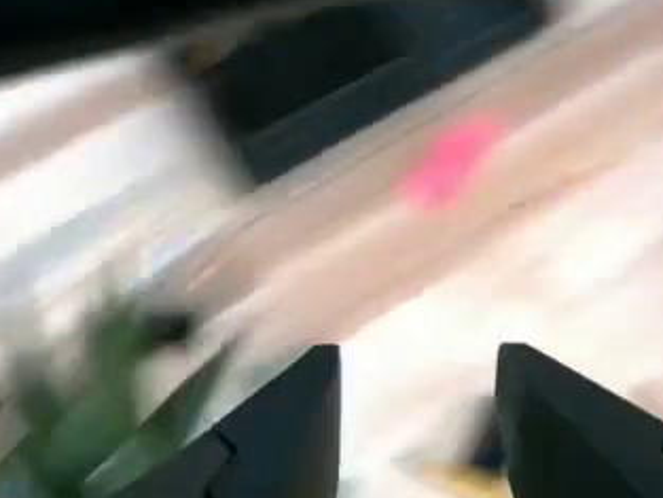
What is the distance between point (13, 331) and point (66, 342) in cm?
2.7

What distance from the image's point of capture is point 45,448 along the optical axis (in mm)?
290

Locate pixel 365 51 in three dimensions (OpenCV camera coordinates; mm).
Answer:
(18, -104, 365)

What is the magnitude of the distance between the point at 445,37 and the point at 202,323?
19.4 centimetres

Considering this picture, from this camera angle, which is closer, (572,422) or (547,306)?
(572,422)

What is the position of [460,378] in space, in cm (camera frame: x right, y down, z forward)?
(5.4, 5.4, 28.3)

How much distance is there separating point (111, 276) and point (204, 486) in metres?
0.28

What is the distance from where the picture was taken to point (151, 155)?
1.161ft

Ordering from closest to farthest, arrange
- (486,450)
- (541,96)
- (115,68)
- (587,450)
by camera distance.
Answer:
1. (587,450)
2. (486,450)
3. (541,96)
4. (115,68)

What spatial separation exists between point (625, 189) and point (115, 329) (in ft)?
0.80

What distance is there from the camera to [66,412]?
296 millimetres

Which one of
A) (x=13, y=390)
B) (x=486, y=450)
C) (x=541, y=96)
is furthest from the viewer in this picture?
(x=541, y=96)

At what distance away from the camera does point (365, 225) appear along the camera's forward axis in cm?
32.2

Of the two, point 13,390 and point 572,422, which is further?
point 13,390

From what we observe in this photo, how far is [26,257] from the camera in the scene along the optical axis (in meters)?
0.33

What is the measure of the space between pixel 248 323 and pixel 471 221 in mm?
112

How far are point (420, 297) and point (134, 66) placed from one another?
20.8 cm

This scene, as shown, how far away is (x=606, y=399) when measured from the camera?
0.08m

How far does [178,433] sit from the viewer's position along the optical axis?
286mm

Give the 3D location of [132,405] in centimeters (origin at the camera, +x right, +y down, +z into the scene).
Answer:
(-8.4, 6.7, 29.4)

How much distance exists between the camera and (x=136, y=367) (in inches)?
11.88

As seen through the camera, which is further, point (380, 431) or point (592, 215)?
point (592, 215)

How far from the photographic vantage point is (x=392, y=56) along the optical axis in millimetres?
362
